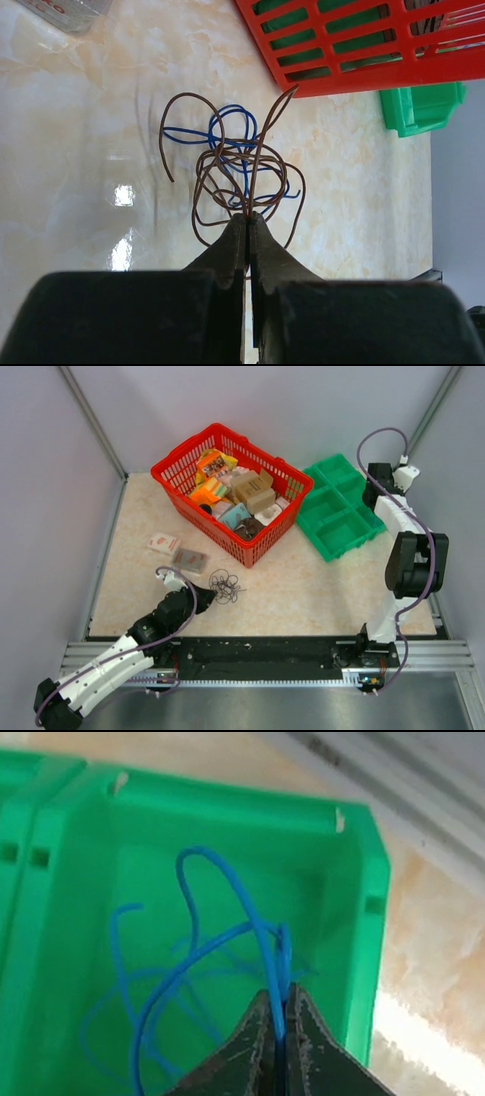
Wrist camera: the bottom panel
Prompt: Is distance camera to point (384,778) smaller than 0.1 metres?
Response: no

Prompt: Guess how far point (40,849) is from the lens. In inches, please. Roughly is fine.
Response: 8 inches.

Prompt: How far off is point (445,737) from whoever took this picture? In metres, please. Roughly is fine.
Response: It's roughly 0.32 metres from the lens.

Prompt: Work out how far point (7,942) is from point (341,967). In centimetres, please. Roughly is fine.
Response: I'd say 11 centimetres.

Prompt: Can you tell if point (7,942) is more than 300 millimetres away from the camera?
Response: no

